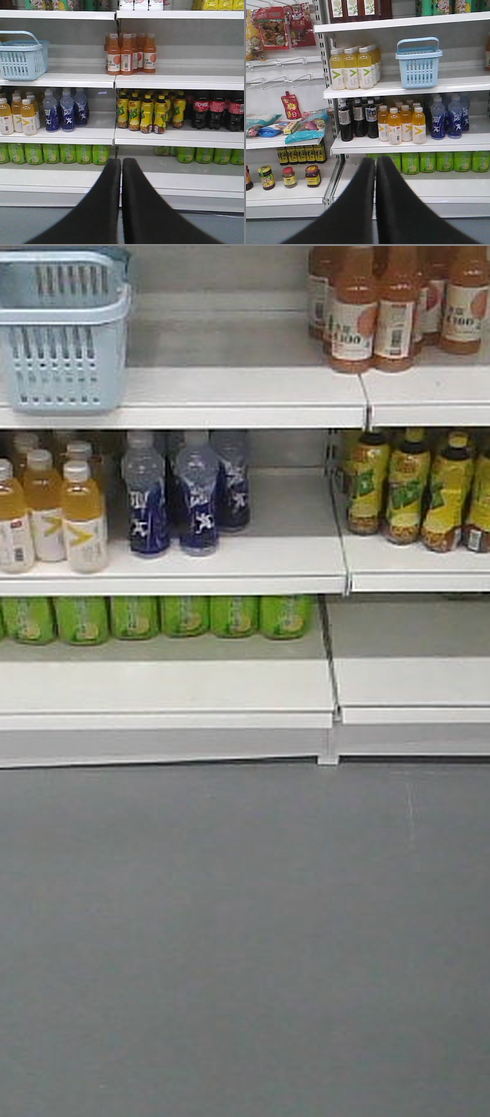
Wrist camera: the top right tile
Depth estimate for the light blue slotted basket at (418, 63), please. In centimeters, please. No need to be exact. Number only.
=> 104
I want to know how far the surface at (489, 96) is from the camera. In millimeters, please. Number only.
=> 1453
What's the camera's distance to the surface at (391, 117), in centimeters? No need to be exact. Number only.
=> 121
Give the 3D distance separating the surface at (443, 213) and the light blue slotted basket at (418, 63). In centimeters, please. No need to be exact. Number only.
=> 79
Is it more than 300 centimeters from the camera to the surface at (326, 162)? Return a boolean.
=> False
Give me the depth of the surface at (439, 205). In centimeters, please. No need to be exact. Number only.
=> 129
